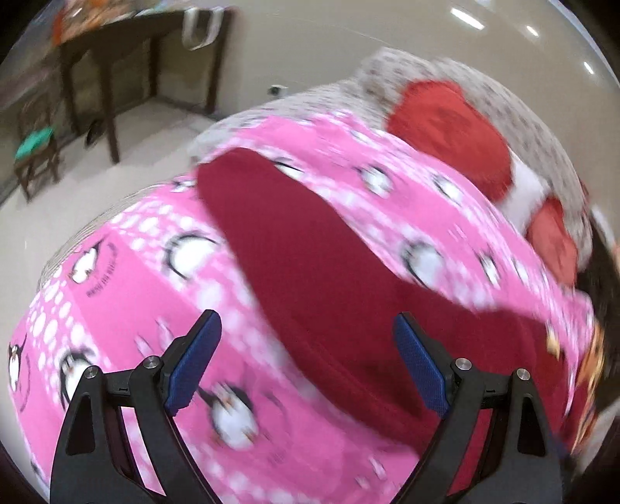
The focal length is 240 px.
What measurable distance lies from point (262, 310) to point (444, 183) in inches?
11.32

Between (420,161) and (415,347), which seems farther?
(420,161)

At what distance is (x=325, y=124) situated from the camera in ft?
1.292

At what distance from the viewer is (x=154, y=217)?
0.651 feet

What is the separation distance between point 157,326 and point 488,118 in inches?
38.61

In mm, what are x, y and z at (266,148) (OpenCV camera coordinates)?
(-49, -129, 269)

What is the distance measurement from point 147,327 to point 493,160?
2.519 ft

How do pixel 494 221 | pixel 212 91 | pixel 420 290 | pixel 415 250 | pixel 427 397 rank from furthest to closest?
pixel 212 91
pixel 494 221
pixel 415 250
pixel 420 290
pixel 427 397

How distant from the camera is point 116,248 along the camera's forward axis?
163 millimetres

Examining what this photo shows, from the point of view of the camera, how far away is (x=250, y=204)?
0.686 feet

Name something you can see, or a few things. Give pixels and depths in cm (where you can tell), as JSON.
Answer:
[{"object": "hanging bag", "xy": [202, 27]}, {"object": "chair", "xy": [35, 154]}, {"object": "bedspread", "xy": [128, 317], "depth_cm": 12.9}, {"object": "sweater", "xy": [329, 294], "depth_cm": 18.2}, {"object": "dark wooden table", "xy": [128, 46]}]

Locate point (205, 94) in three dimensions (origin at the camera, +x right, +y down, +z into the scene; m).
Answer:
(-0.710, -1.112, 1.283)

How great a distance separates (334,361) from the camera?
0.153 metres

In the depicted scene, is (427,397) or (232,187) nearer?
(427,397)

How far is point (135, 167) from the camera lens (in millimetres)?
903

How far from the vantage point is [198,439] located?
110 mm

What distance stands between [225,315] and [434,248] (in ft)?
0.706

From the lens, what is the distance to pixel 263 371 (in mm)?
150
